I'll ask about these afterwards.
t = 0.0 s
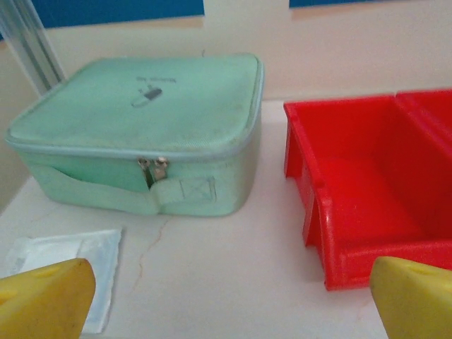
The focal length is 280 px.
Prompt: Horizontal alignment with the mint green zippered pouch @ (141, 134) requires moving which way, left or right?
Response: Left.

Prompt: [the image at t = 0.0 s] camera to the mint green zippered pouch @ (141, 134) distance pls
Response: 25.8 centimeters.

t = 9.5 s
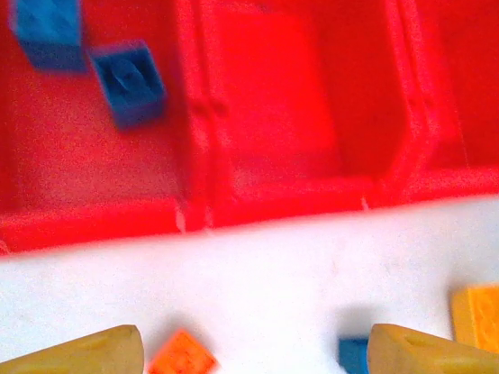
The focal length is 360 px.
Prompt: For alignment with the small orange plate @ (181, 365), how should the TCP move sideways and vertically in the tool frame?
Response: 4.3 centimeters left / 10.4 centimeters down.

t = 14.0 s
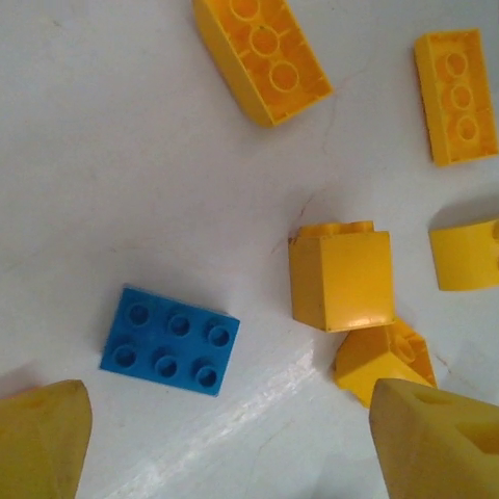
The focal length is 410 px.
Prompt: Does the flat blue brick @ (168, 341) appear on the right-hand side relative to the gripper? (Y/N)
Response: N.

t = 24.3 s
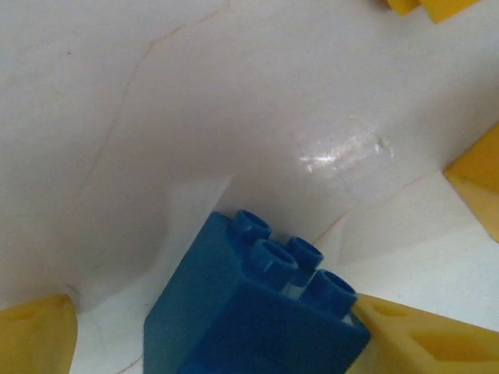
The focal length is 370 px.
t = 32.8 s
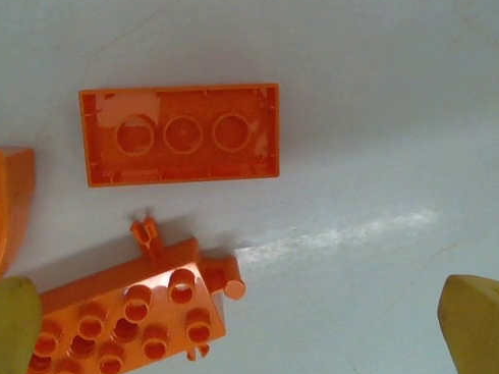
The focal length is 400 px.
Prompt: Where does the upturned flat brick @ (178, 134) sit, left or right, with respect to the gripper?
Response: Left.

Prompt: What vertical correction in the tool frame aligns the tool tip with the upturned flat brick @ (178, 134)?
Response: 1.8 centimeters up.

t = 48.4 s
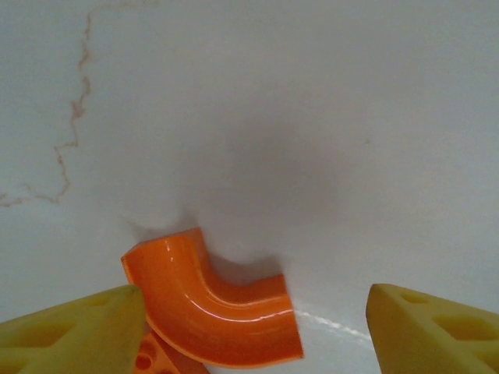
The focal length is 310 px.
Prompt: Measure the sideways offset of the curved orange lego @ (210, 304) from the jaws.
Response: 1.8 centimeters left.

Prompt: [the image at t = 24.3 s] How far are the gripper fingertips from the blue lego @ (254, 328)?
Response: 2.8 centimeters.

